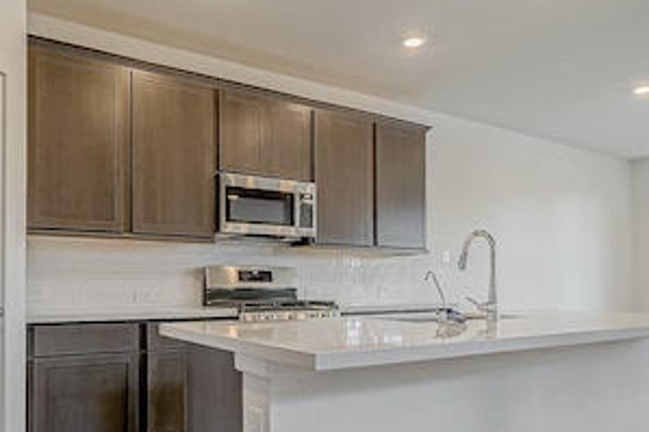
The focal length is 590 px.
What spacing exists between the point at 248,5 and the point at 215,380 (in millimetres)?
2252

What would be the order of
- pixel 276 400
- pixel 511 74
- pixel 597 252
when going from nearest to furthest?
1. pixel 276 400
2. pixel 511 74
3. pixel 597 252

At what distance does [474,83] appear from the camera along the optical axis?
4728 millimetres

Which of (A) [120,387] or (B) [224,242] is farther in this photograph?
(B) [224,242]

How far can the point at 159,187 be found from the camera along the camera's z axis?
3.58m

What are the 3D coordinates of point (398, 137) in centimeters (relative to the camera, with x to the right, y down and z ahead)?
(61, -64, 486)

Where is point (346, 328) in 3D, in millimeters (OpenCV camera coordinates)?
(77, 393, 2037)

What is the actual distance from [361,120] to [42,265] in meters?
2.49

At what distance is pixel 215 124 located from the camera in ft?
12.6

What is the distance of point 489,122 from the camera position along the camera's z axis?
5962 mm

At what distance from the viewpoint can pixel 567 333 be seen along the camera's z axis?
6.32ft

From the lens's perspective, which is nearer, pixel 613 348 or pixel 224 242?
pixel 613 348

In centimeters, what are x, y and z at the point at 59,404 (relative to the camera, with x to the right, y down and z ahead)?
(-134, 96, 298)

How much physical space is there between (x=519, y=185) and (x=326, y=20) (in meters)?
3.56

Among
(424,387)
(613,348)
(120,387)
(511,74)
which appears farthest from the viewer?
(511,74)

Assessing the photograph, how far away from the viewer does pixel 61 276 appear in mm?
3535

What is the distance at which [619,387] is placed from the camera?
2.57 metres

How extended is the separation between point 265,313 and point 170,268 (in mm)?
742

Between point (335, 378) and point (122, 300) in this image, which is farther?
point (122, 300)

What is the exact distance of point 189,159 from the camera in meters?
3.72

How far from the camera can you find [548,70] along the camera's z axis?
4398 mm

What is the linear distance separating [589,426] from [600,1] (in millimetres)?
2261

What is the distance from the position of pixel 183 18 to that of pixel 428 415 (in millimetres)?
2725
